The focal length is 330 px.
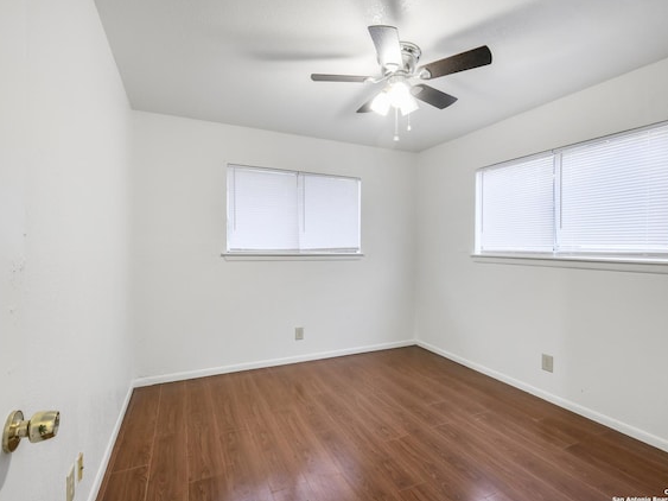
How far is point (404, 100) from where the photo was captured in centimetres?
191

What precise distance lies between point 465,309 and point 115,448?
3.09m

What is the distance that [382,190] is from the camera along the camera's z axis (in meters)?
3.91

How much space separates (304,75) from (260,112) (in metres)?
0.75

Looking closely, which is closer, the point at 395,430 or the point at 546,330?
the point at 395,430

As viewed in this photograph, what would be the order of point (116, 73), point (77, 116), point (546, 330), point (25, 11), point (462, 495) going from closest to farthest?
point (25, 11) < point (77, 116) < point (462, 495) < point (116, 73) < point (546, 330)

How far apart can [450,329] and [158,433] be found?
111 inches

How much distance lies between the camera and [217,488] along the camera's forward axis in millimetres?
1702

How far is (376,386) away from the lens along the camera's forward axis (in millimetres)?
2906

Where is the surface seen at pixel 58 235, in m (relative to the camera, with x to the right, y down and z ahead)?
(-0.96, -0.05, 1.16)

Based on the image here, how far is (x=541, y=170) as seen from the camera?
9.09 feet

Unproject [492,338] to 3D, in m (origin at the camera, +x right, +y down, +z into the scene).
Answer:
(1.50, 0.83, 3.12)

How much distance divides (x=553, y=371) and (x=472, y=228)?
1420mm

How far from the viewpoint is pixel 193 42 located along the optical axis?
74.5 inches

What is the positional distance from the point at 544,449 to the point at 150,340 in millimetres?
3060

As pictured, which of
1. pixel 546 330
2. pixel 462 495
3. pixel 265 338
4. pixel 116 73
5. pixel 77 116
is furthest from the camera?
pixel 265 338

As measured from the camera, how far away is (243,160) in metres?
3.22

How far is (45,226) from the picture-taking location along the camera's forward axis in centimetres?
105

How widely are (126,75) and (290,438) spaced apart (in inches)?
105

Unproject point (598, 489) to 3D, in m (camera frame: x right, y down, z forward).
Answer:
(1.35, 1.22, 1.69)

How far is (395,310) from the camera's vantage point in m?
4.00

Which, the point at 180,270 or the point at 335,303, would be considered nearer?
the point at 180,270

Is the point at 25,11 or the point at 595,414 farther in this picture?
the point at 595,414
